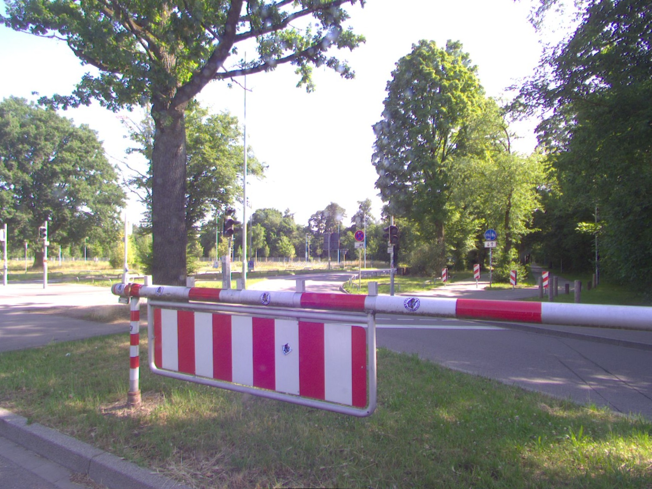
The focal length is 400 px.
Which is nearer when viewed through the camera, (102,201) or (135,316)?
(135,316)

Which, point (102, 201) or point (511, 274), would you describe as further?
point (102, 201)

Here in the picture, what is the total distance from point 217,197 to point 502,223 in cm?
2040

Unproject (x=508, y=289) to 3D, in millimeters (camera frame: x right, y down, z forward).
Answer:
(10153, 2401, 22826)

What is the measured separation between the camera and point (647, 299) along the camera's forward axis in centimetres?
1488

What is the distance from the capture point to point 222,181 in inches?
1101

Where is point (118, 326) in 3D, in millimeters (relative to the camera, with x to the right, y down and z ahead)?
(-4381, 1669, 8218)

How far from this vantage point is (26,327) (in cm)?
798

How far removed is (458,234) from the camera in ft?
155

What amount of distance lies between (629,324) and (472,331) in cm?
402

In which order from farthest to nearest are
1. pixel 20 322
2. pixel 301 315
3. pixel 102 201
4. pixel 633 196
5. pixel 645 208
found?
pixel 102 201 > pixel 633 196 > pixel 645 208 > pixel 301 315 > pixel 20 322

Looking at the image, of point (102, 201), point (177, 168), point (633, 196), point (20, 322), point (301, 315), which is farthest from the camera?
point (102, 201)

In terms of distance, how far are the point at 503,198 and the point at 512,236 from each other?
2.51 metres

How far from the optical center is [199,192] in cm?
2750

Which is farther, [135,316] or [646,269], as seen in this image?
[646,269]

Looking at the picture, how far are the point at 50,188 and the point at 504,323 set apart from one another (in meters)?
50.8

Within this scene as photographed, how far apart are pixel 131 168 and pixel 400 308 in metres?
25.6

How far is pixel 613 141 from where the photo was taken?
1053cm

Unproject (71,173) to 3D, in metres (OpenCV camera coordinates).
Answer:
(-32.46, -8.67, 49.58)

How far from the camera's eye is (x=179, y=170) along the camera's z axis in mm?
10288

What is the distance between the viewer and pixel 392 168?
3564 centimetres

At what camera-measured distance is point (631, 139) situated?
1154 centimetres

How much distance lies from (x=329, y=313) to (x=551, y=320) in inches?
240
